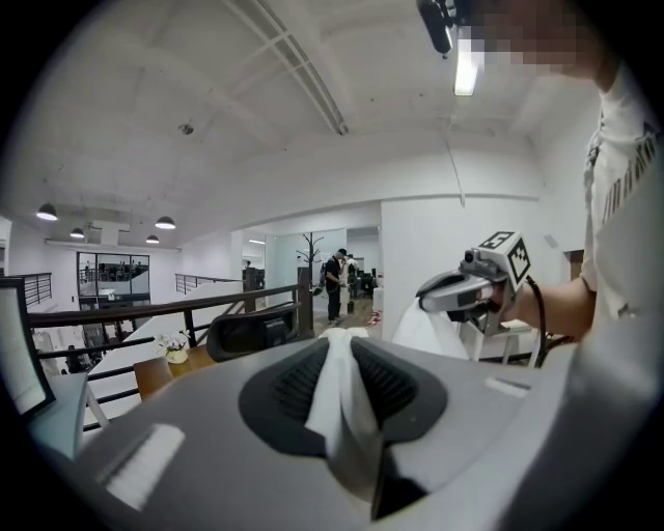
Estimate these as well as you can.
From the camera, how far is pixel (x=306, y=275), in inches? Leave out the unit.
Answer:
94.5
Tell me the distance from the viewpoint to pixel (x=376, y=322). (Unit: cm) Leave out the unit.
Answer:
226.7
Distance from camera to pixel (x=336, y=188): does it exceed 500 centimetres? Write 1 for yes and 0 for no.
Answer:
0
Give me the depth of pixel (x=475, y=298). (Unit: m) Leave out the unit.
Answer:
0.165
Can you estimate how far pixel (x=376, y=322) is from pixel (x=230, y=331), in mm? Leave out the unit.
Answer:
2214
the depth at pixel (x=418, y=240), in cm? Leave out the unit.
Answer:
182.7
